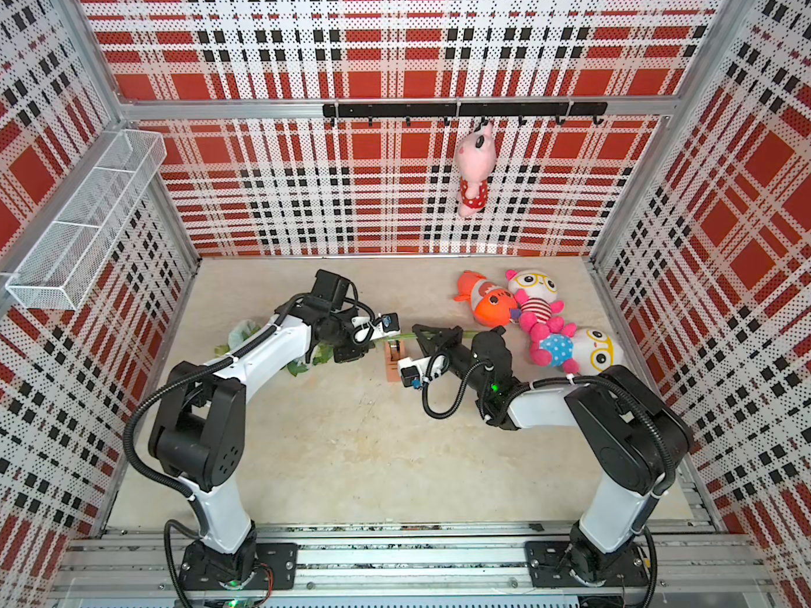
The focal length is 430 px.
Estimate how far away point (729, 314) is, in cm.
81.6
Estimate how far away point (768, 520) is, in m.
0.743
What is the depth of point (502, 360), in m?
0.708
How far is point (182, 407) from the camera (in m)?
0.490
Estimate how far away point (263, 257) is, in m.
1.285
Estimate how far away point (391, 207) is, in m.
1.165
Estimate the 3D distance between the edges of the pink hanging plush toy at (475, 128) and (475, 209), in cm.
18.0
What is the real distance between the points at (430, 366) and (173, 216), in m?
0.800
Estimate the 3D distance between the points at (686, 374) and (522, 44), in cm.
77.6
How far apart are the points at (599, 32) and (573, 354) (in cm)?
65.0
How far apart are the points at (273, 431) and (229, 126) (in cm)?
68.5
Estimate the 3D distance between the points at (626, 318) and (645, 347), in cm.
10.7
